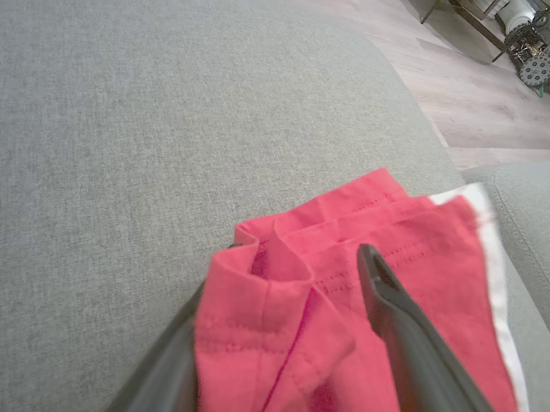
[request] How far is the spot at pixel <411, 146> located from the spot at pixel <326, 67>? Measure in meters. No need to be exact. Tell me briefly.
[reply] 0.12 metres or so.
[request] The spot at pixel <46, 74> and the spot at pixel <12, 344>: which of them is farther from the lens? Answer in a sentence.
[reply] The spot at pixel <46, 74> is deeper.
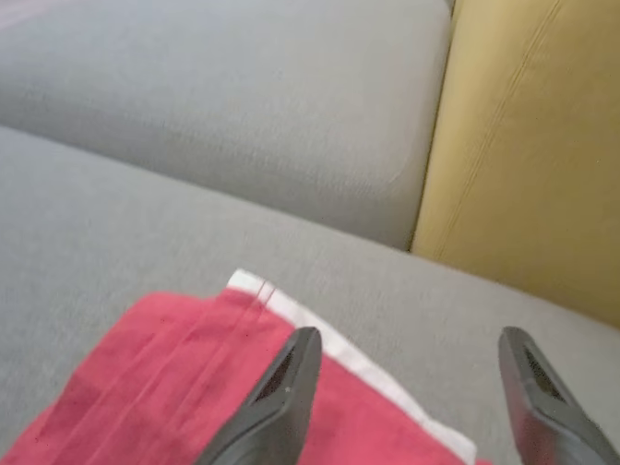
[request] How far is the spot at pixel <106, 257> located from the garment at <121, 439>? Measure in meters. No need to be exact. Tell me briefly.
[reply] 0.13 metres or so.
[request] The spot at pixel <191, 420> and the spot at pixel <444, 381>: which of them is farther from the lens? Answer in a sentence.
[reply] The spot at pixel <444, 381> is deeper.
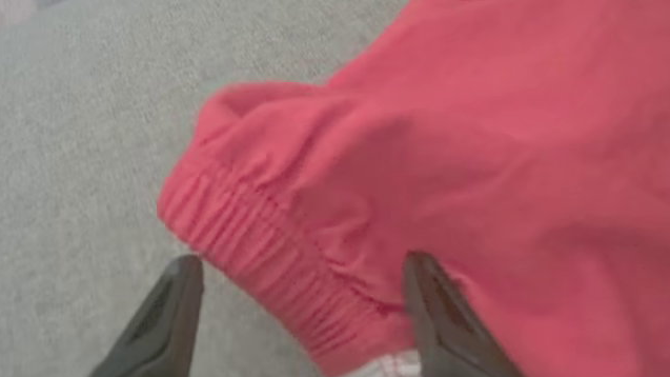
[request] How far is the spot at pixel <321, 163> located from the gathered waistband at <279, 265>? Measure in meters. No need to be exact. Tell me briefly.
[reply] 0.02 metres or so.
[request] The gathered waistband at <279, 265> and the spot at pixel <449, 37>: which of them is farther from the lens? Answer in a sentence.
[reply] The spot at pixel <449, 37> is deeper.
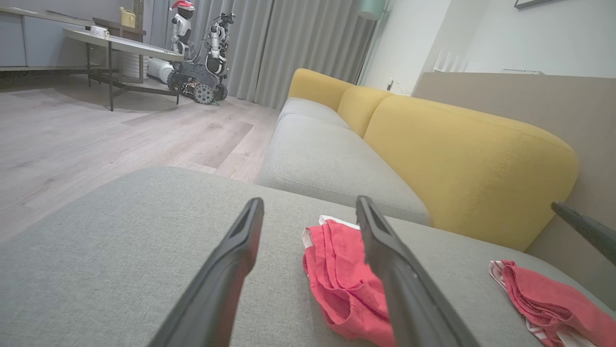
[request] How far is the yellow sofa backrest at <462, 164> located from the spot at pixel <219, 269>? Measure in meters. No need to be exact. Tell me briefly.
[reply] 0.85 metres or so.
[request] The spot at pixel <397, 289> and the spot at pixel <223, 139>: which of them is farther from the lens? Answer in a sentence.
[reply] The spot at pixel <223, 139> is deeper.
